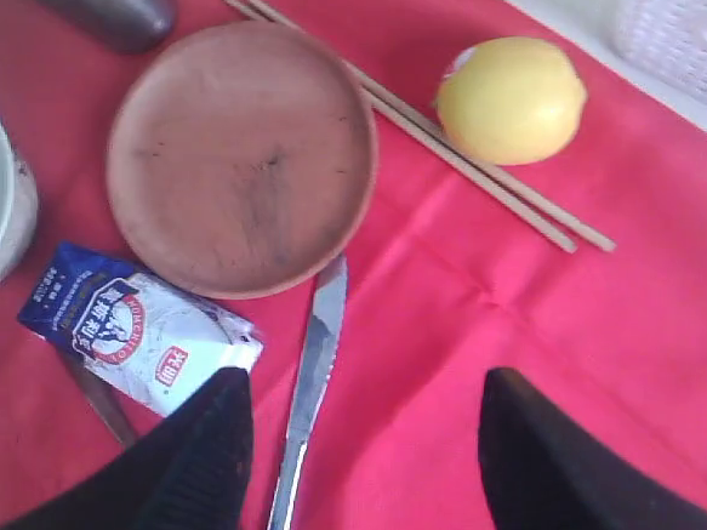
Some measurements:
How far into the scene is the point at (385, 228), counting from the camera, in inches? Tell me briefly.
It's roughly 12.1 inches from the lens.
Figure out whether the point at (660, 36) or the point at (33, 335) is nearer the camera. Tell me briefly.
The point at (660, 36) is the nearer one.
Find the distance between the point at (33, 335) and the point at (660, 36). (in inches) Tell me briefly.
approx 13.8 inches
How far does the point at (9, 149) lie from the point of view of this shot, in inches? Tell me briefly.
11.6 inches.
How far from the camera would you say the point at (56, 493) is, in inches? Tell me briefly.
Approximately 12.6 inches.
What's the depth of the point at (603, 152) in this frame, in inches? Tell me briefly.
Estimated at 11.4 inches.
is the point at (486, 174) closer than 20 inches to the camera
yep
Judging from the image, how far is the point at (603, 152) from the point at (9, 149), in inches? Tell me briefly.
Around 11.4 inches.
